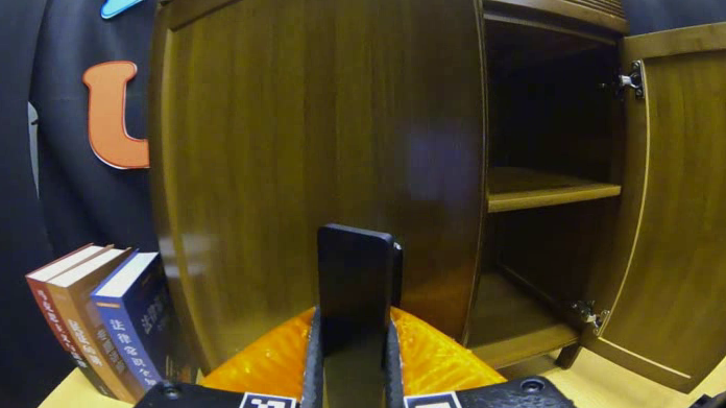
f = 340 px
The spot at column 438, row 43 appears at a camera distance of 121 mm.
Looking through the camera, the spot at column 454, row 0 is about 110 mm away.
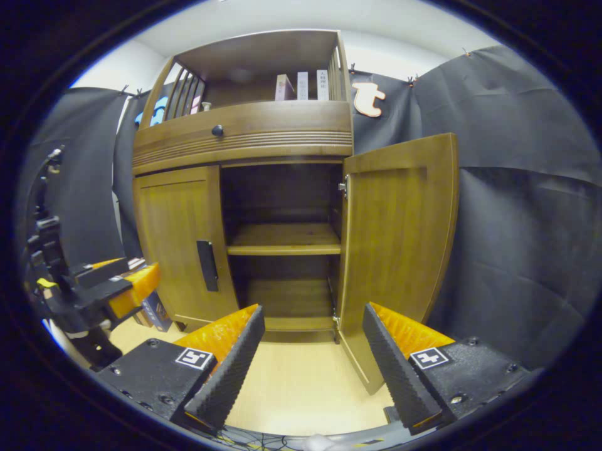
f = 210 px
The spot at column 442, row 353 appears at a camera distance of 58 mm.
Looking through the camera, the spot at column 341, row 368 is about 446 mm away.
